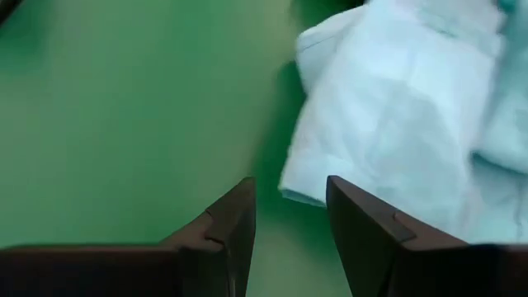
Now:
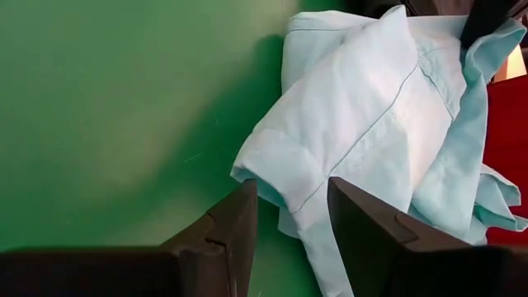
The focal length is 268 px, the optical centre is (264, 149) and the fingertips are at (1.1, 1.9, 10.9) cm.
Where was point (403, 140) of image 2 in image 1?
[431, 107]
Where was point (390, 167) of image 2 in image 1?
[427, 139]
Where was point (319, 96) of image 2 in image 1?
[326, 106]
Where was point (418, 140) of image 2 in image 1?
[452, 99]
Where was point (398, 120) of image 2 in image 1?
[418, 91]
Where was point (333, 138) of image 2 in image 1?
[354, 135]
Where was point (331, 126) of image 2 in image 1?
[348, 127]
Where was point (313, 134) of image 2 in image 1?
[334, 140]
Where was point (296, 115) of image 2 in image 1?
[314, 130]
